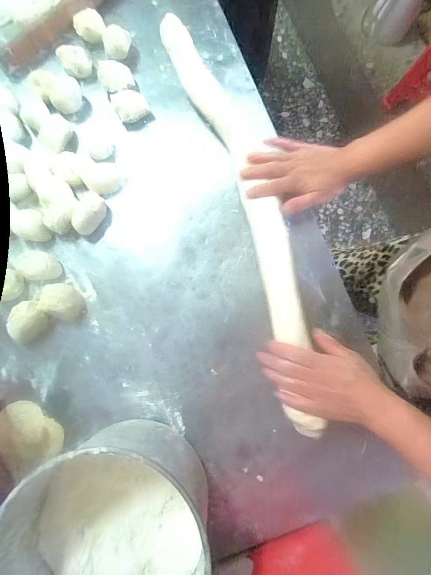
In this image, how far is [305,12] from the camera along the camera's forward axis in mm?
1535

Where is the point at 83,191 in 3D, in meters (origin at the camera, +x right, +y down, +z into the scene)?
(-0.222, -0.162, 0.499)

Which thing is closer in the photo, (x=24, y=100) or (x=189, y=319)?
(x=189, y=319)

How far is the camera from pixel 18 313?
42.8 cm

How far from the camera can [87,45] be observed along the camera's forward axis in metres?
0.544

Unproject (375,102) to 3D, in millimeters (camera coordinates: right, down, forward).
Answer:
(766, -883, 1415)

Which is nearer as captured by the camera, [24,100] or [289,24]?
[24,100]

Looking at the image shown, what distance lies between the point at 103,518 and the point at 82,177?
487 millimetres

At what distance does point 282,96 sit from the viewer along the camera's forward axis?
1460 mm

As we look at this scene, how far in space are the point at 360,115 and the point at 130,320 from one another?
154.8 cm

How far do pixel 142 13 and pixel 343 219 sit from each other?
1.057m

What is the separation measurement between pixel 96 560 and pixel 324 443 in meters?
0.321

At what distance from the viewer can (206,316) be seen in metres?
0.452

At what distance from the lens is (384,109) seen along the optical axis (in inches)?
55.12

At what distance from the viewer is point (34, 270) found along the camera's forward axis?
1.465ft

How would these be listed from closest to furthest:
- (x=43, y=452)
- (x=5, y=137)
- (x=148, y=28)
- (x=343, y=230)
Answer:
1. (x=43, y=452)
2. (x=5, y=137)
3. (x=148, y=28)
4. (x=343, y=230)

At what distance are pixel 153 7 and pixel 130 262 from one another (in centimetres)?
50.8

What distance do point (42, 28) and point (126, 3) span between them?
161 millimetres

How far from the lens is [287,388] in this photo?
0.396 meters

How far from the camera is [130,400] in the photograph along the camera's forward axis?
17.14 inches

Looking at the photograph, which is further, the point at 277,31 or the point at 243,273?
the point at 277,31

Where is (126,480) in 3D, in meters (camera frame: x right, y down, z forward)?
(-0.117, 0.252, 0.388)

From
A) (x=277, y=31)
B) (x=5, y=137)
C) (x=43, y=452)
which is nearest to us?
(x=43, y=452)
